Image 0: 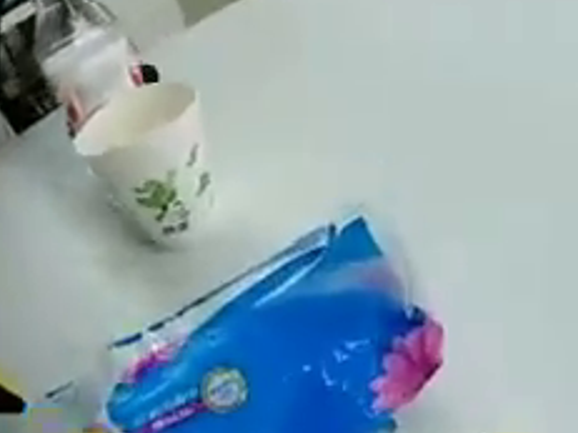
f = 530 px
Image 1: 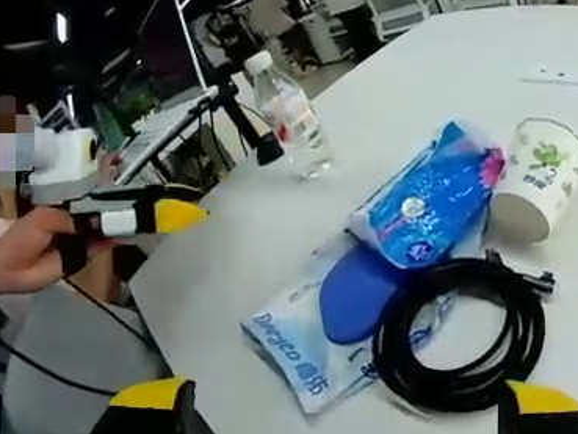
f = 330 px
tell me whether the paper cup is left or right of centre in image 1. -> Right.
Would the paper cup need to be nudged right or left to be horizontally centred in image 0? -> Right.
